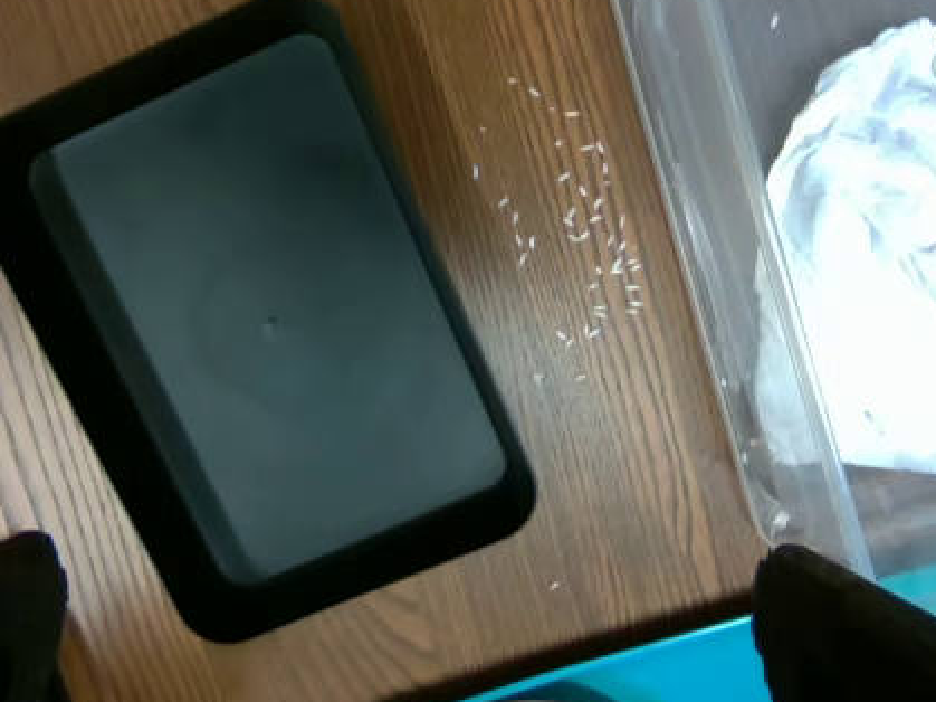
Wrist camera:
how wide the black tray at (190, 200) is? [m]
Around 0.19m.
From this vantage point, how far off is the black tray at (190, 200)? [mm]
Around 362mm.
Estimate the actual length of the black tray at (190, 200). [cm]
Around 29cm.
